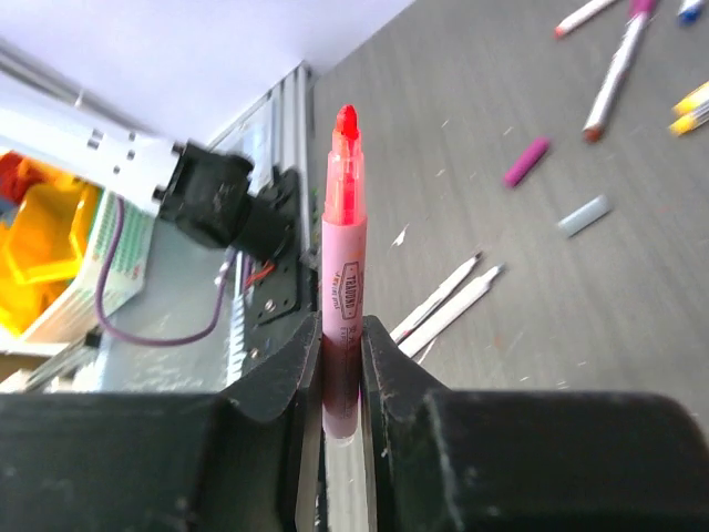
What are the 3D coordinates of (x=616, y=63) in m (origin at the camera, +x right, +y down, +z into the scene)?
(0.193, -0.149, 0.309)

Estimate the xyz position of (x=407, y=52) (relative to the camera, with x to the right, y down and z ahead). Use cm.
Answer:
(6.7, -24.8, 49.2)

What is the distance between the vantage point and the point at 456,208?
0.364 metres

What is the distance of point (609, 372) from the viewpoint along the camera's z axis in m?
0.248

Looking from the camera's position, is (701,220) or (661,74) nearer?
(701,220)

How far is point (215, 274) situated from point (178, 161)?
22.1 centimetres

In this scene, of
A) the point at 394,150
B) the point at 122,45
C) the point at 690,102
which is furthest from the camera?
the point at 122,45

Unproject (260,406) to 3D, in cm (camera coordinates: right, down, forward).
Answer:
(-1.4, 2.2, 7.2)

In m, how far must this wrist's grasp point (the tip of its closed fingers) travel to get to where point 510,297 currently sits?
0.194

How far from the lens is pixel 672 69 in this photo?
288 millimetres

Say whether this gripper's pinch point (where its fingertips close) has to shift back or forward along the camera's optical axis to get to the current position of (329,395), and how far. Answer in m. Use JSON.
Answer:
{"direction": "back", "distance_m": 0.026}

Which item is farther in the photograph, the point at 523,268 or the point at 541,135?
the point at 541,135

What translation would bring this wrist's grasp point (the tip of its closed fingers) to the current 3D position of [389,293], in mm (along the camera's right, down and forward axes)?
(38, 1, 229)

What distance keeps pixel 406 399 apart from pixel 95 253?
689mm

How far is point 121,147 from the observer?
372 millimetres

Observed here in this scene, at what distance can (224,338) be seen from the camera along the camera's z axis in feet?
1.679

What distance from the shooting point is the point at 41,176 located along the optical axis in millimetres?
717

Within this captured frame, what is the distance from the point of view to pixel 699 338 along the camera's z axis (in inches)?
8.95

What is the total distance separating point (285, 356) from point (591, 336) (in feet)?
0.747

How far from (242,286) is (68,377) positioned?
1.639 ft

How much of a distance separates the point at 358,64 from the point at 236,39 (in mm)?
193

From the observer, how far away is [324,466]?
356mm

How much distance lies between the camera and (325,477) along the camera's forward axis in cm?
35.1

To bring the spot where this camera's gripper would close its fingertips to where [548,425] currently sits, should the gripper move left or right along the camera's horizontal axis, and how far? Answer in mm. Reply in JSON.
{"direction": "right", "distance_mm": 17}

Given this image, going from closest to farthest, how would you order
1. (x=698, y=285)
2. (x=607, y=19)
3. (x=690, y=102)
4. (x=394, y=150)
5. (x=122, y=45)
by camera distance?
1. (x=698, y=285)
2. (x=690, y=102)
3. (x=607, y=19)
4. (x=394, y=150)
5. (x=122, y=45)

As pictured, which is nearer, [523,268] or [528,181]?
[523,268]

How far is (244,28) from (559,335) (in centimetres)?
57.0
